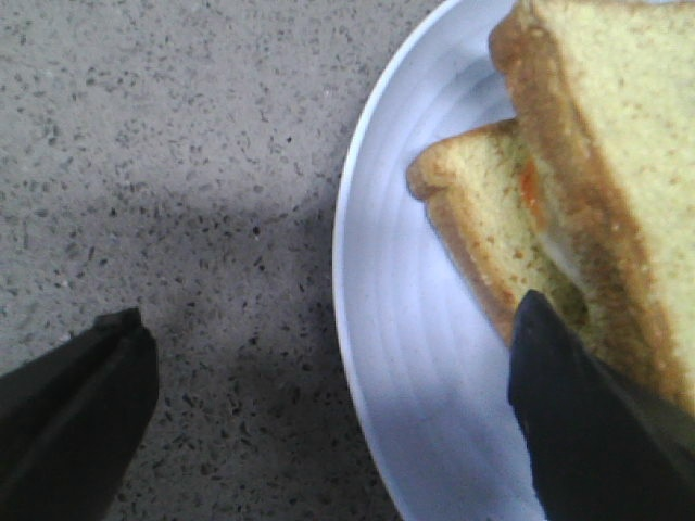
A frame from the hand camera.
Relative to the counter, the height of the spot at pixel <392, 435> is 25 millimeters.
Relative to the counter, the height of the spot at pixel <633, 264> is 60 millimeters.
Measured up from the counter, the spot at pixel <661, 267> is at 62 millimeters.
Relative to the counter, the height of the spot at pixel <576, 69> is 60 millimeters.
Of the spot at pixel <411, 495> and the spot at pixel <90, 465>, the spot at pixel <90, 465> is higher.
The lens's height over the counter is 159 millimeters.
